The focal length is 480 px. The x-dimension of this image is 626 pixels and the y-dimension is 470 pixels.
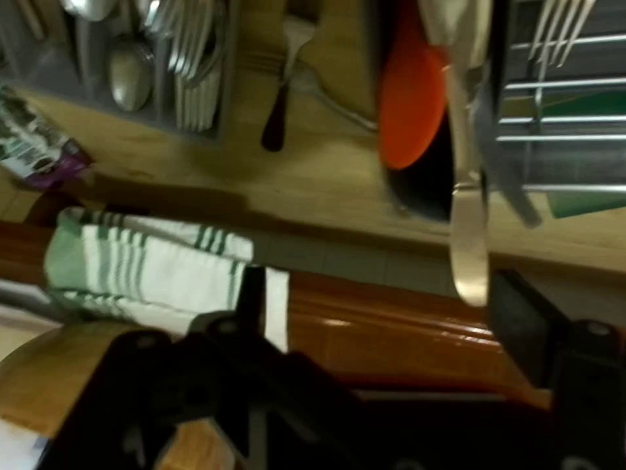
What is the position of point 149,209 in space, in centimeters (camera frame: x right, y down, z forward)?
(-22.4, -3.5, 64.3)

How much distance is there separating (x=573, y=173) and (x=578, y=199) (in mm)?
57

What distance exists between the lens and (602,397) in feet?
0.295

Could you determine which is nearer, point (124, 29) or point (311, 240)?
point (124, 29)

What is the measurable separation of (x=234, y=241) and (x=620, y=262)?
1.321 feet

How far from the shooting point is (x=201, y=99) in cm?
41.0

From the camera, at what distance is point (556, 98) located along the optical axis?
320 millimetres

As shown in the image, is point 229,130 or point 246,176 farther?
point 246,176

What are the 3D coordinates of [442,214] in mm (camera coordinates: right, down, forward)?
(74, -12, 279)

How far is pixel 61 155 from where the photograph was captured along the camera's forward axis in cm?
51.5

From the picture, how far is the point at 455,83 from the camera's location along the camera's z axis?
20.4 centimetres

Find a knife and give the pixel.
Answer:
(469, 240)

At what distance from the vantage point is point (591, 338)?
4.63 inches

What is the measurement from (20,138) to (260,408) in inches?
21.06

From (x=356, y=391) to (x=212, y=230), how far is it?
0.884 feet

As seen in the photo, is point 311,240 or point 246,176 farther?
point 311,240

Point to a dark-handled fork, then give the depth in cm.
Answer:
(277, 115), 45.0 cm

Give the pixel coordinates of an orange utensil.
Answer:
(412, 110)

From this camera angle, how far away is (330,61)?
0.393 m

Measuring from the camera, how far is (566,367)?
0.323ft
